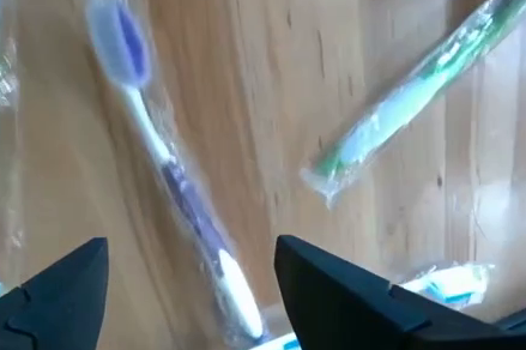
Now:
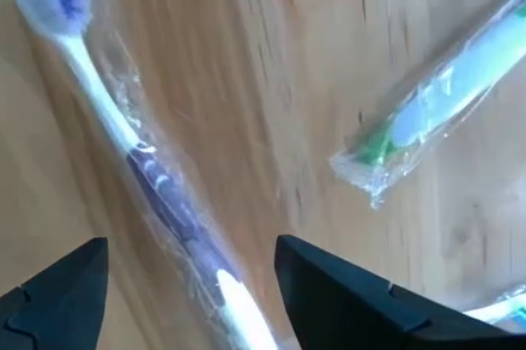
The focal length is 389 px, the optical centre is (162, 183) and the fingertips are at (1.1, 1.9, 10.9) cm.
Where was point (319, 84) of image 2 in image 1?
[292, 119]
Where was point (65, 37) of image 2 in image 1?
[131, 87]
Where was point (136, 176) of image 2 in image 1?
[167, 182]
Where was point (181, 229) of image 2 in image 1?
[197, 220]
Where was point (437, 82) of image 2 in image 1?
[370, 121]
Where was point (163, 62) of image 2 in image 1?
[189, 103]
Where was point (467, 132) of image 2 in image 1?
[391, 155]
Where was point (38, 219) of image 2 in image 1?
[92, 210]
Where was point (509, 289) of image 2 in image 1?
[425, 269]
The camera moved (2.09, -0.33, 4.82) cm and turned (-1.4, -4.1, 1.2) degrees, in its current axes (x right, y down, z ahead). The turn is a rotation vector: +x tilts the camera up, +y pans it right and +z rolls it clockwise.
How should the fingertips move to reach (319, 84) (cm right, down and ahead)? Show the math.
In image 1: (292, 119)
Lens distortion: small
Without the rotation = (292, 119) rotated by (1.4, 4.1, -1.2) degrees = (323, 104)
Shift in y = 104 - 84 = 20 px
Pixels from centre = 104 - 183 = -79 px
Depth = (focal length × move down - pixels from centre × move ahead) / shift = (389 × (-0.33) - (-79) × 4.82) / 20 = (-128.37 - (-380.78)) / 20 = 252.41 / 20 = 12.6 cm
Right of the camera = (x - centre x) × depth / focal length = (319 - 162) × 12.6 / 389 = 5.1 cm
Down from the camera = (y - centre y) × depth / focal length = (84 - 183) × 12.6 / 389 = -3.2 cm
From the fingertips = (right, down, depth) - fingertips = (5.1, -3.2, 12.6) - (1.1, 1.9, 10.9) = (4.0, -5.1, 1.7) cm
Between the fingers? no
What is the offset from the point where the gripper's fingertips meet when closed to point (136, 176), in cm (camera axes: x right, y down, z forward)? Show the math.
In image 1: (167, 182)
Lens distortion: small
Without the rotation = (167, 182) rotated by (1.4, 4.1, -1.2) degrees = (195, 172)
Shift in x = 195 - 136 = 59 px
Pixels from centre = 195 - 162 = 33 px
Depth = (focal length × move right - pixels from centre × move ahead) / shift = (389 × 2.09 - 33 × 4.82) / 59 = (813.01 - 159.06) / 59 = 653.95 / 59 = 11.1 cm
Right of the camera = (x - centre x) × depth / focal length = (136 - 162) × 11.1 / 389 = -0.7 cm
Down from the camera = (y - centre y) × depth / focal length = (176 - 183) × 11.1 / 389 = -0.2 cm
From the fingertips = (right, down, depth) - fingertips = (-0.7, -0.2, 11.1) - (1.1, 1.9, 10.9) = (-1.8, -2.1, 0.2) cm
Between the fingers? no
